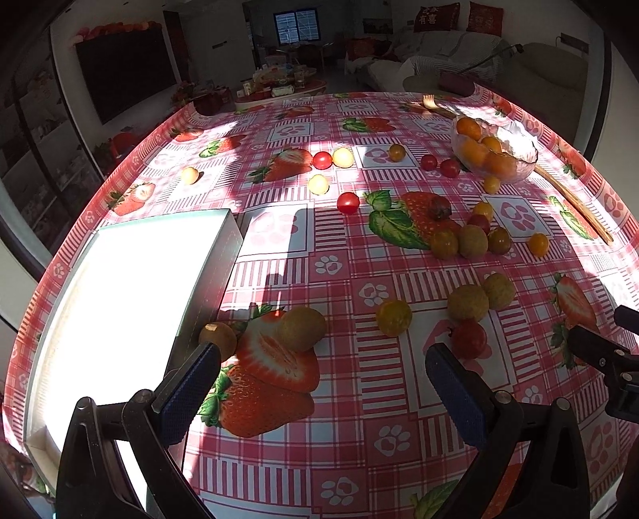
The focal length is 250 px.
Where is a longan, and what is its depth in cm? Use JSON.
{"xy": [302, 328], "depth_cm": 13.3}
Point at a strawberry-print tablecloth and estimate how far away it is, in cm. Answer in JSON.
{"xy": [328, 459], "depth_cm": 10.3}
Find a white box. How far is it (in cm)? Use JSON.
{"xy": [132, 304], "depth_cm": 14.4}
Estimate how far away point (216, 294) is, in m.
0.162
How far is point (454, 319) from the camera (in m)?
0.135
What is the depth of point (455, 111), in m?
0.401
